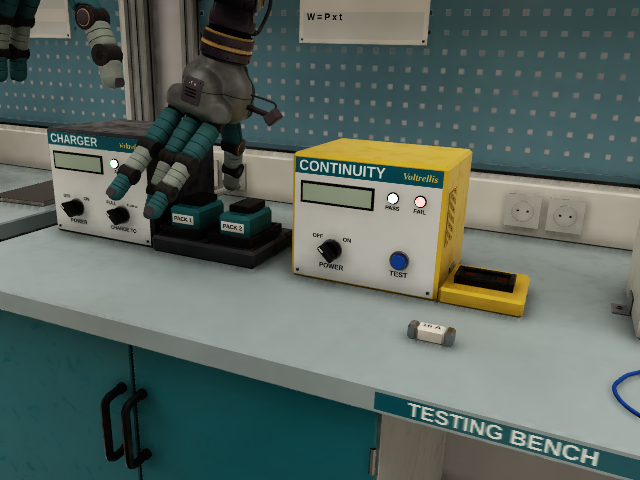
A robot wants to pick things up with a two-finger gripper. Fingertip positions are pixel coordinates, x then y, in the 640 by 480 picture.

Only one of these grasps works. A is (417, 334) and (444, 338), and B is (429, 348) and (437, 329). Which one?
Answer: B

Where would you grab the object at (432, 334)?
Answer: [[398, 331], [463, 345]]

